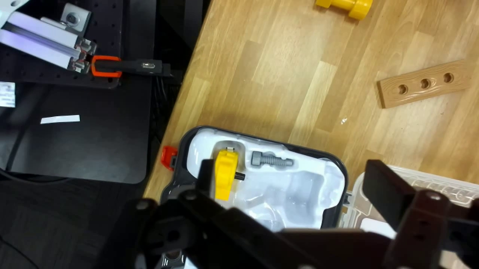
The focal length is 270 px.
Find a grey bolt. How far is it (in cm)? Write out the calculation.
Pixel: (272, 160)
Edges: (251, 158), (291, 159)
Apparent size = √((291 - 251)² + (159 - 158)²) = 40 px
Actual size ≈ 5.2 cm
Distance from the camera = focal length · actual size / apparent size = 270 · 5.2 / 40 = 35.1 cm
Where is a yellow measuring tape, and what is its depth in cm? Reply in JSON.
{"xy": [226, 173], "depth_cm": 34.0}
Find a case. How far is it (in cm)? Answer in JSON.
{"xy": [309, 152], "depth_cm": 35.0}
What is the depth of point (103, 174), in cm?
40.2
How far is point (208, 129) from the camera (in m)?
0.355
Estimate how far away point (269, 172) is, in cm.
36.7
